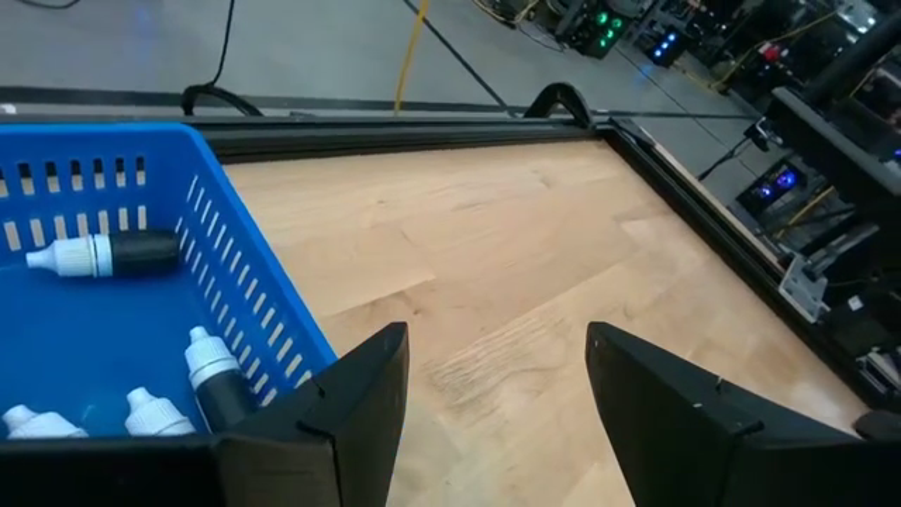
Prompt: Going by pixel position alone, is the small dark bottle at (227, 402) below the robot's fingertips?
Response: Yep

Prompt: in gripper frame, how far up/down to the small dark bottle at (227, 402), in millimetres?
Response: Down 52 millimetres

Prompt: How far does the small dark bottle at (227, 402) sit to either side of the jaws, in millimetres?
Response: Left 94 millimetres

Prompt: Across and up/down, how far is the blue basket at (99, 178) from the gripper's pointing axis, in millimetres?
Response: Left 150 millimetres, up 24 millimetres

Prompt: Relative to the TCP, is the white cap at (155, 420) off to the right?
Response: Nope

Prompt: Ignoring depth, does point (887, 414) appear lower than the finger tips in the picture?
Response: Yep

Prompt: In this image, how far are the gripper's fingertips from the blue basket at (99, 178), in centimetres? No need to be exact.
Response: 17 centimetres

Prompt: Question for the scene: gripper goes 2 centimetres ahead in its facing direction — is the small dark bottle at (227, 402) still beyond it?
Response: Yep

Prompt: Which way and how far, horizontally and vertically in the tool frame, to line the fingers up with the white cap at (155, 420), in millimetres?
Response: Left 113 millimetres, down 50 millimetres

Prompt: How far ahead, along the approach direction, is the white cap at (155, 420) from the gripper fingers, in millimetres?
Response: 30 millimetres

